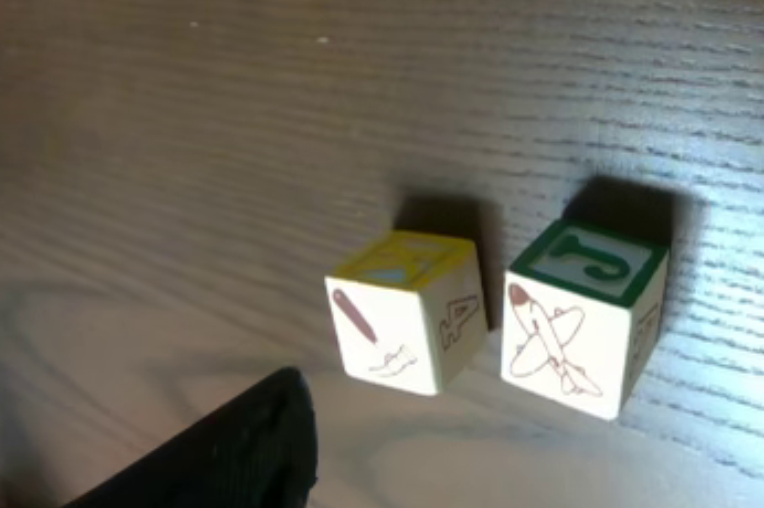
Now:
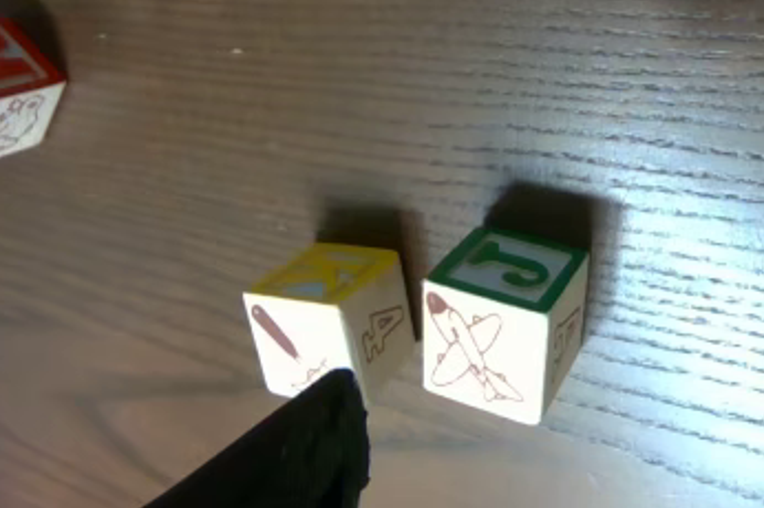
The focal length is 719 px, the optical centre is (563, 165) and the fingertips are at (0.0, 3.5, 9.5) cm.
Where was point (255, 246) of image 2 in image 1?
[332, 231]
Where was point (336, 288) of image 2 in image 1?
[415, 275]
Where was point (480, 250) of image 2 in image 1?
[560, 243]
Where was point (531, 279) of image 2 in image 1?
[612, 273]
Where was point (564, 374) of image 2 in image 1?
[640, 370]
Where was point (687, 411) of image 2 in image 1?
[763, 413]
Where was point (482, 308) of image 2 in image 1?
[564, 301]
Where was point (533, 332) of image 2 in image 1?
[615, 327]
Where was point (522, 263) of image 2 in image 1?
[603, 258]
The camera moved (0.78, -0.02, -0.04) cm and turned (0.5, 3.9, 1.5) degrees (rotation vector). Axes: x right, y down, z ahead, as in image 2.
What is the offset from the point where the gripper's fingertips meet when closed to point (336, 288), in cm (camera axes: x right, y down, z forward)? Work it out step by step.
In image 1: (415, 275)
Lens distortion: small
With the camera's turn undone = (415, 275) rotated by (-0.5, -3.9, -1.5) degrees = (366, 288)
Shift in x = 366 - 336 = 30 px
Pixels from centre = 366 - 563 = -197 px
Depth = (focal length * move right - pixels from centre * move ahead) / shift = (719 * 0.78 - (-197) * (-0.04)) / 30 = (560.82 - 7.88) / 30 = 552.94 / 30 = 18.4 cm
Right of the camera = (x - centre x) * depth / focal length = (336 - 563) * 18.4 / 719 = -5.8 cm
Down from the camera = (y - centre y) * depth / focal length = (288 - 165) * 18.4 / 719 = 3.1 cm
Offset = (right, down, depth) - fingertips = (-5.8, 3.1, 18.4) - (0.0, 3.5, 9.5) = (-5.8, -0.4, 8.9) cm
Between the fingers? no
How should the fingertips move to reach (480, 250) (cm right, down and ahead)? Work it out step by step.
In image 1: (560, 243)
Lens distortion: small
With the camera's turn undone = (560, 243) rotated by (-0.5, -3.9, -1.5) degrees = (513, 250)
Shift in x = 513 - 480 = 33 px
Pixels from centre = 513 - 563 = -50 px
Depth = (focal length * move right - pixels from centre * move ahead) / shift = (719 * 0.78 - (-50) * (-0.04)) / 33 = (560.82 - 2) / 33 = 558.82 / 33 = 16.9 cm
Right of the camera = (x - centre x) * depth / focal length = (480 - 563) * 16.9 / 719 = -2.0 cm
Down from the camera = (y - centre y) * depth / focal length = (250 - 165) * 16.9 / 719 = 2.0 cm
Offset = (right, down, depth) - fingertips = (-2.0, 2.0, 16.9) - (0.0, 3.5, 9.5) = (-2.0, -1.5, 7.4) cm
Between the fingers? no
